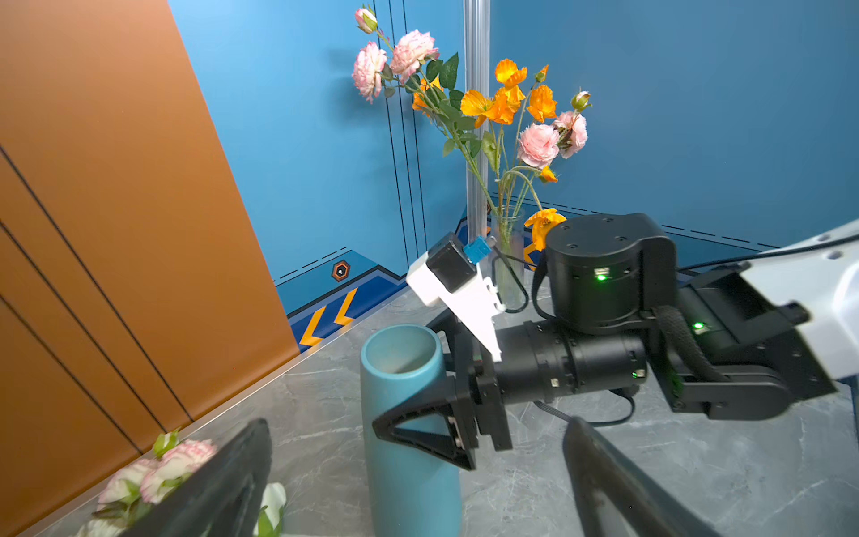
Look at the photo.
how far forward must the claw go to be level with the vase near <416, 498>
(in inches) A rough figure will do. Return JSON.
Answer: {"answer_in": 4}
